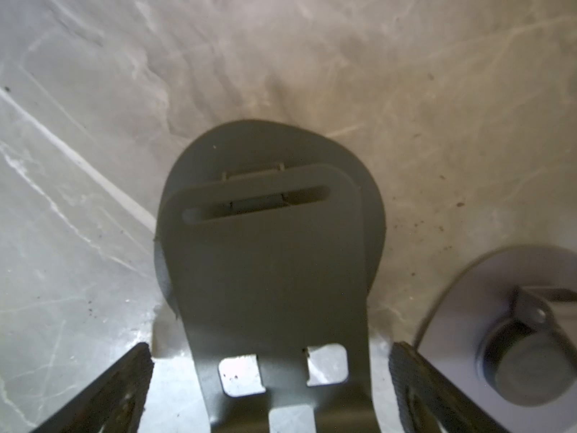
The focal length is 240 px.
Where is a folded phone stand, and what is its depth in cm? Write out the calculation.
Location: (265, 261)
Endpoints: (270, 122), (270, 409)
Apparent span = 409 - 122 = 287 px
Physical span ≈ 9.5 cm
Depth = focal length * physical span / apparent span = 240 * 9.5 / 287 = 7.9 cm
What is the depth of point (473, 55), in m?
0.078
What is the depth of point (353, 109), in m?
0.081
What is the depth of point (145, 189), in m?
0.087
